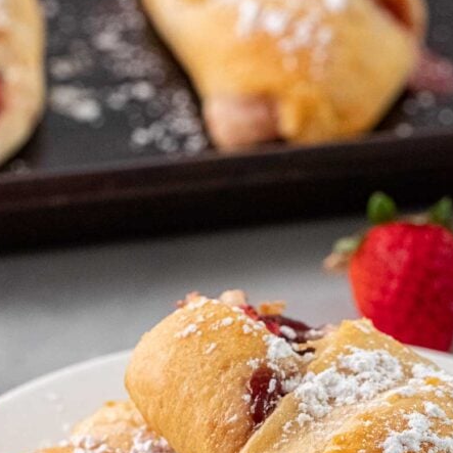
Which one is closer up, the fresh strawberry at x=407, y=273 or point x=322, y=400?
point x=322, y=400
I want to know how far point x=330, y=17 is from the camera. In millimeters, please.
603
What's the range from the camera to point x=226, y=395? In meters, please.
0.395
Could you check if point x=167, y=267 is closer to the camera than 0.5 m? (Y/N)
N
